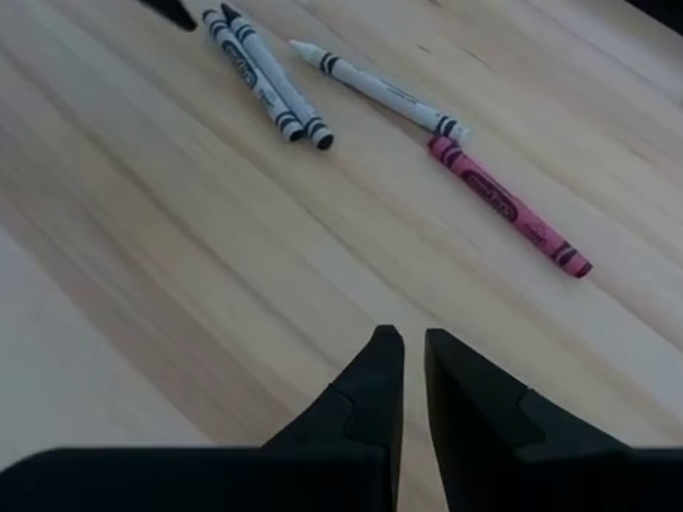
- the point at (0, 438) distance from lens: 18 centimeters
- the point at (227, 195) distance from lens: 20 centimeters
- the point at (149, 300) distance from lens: 19 centimeters
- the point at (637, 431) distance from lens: 16 centimeters
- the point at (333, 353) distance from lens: 18 centimeters
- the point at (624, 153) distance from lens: 20 centimeters
